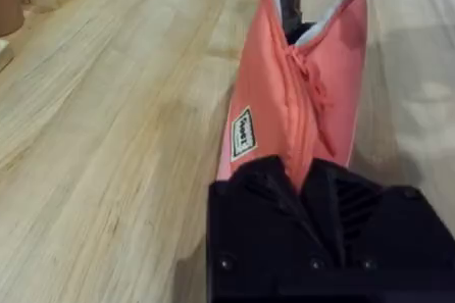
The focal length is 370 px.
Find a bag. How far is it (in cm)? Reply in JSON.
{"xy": [295, 83], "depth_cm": 21.2}
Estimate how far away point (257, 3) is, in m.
0.445
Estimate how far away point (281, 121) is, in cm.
20.4
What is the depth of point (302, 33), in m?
0.241
